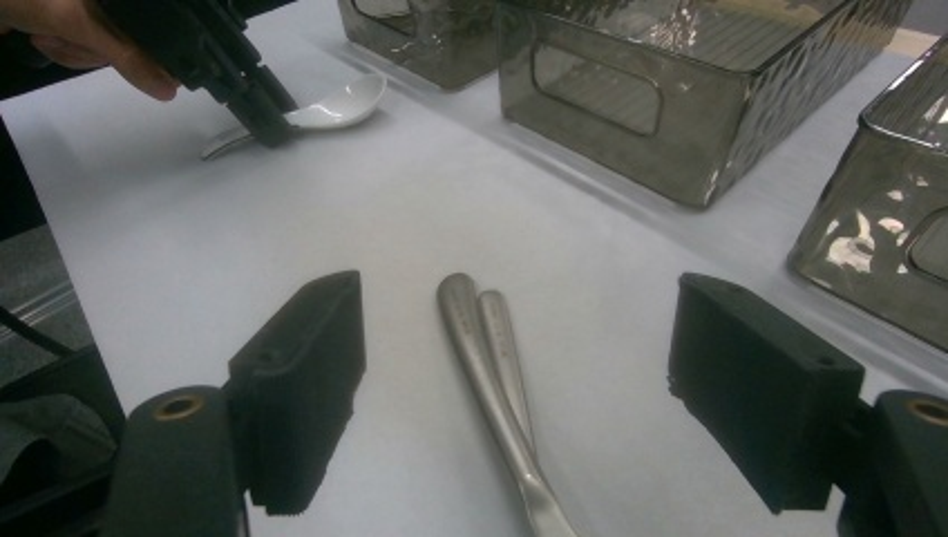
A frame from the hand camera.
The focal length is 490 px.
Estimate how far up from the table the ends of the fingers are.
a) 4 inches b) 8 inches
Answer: a
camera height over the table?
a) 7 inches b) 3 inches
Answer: a
